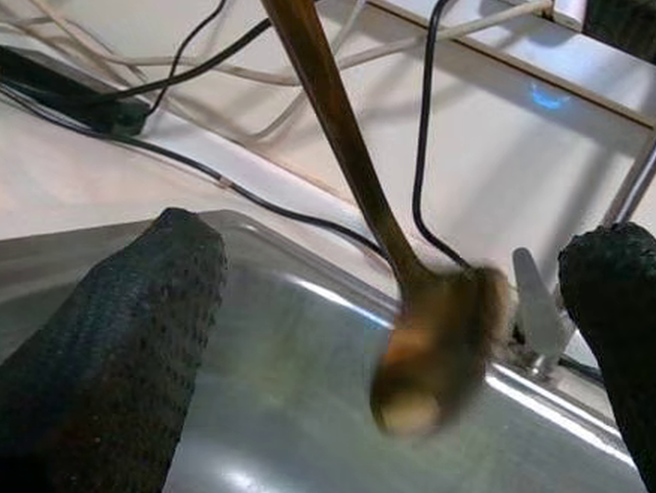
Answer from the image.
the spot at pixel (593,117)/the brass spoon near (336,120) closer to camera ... the brass spoon near (336,120)
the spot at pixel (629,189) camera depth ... 385 mm
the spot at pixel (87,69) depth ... 572 mm
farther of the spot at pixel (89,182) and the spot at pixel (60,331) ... the spot at pixel (89,182)
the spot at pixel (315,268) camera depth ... 435 mm
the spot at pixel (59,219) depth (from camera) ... 339 mm
